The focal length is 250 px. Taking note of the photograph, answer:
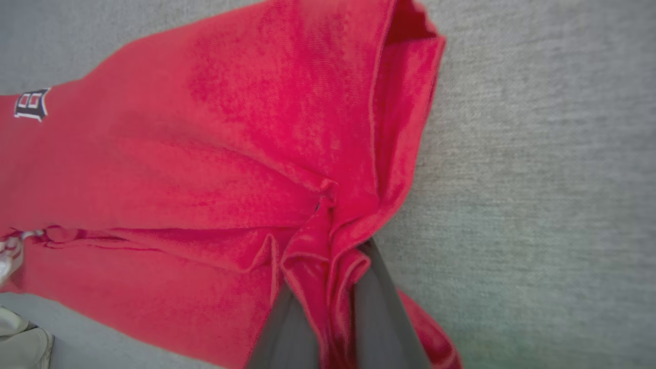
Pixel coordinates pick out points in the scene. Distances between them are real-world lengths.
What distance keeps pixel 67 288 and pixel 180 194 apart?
0.121m

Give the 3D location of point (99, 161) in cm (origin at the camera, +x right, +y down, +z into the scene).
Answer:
(-11.8, -1.2, 12.6)

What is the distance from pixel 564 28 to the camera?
0.069 meters

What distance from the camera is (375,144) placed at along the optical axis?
0.269 ft

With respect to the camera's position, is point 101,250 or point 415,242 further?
point 101,250

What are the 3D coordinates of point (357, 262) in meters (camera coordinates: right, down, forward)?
(0.009, 0.022, 0.070)

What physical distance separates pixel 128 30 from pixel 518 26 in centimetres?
17.8

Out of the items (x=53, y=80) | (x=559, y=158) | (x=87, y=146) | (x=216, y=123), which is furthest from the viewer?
(x=53, y=80)

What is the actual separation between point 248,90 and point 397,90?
0.175 ft

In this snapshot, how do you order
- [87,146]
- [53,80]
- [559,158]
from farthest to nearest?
[53,80], [87,146], [559,158]

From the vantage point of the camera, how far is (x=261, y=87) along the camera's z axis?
0.092 metres

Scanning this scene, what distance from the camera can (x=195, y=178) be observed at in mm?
107

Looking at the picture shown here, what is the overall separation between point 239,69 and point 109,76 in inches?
2.95

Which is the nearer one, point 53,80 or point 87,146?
point 87,146

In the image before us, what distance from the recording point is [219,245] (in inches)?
4.19

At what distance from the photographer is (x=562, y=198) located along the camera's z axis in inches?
2.84

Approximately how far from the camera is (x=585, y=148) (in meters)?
0.069

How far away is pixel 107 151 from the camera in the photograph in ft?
0.400

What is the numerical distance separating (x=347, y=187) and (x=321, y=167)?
0.039 feet

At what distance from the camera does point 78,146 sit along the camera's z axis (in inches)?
5.09

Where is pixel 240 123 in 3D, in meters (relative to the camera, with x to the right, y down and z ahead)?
(-0.032, -0.022, 0.093)

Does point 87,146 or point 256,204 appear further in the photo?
point 87,146
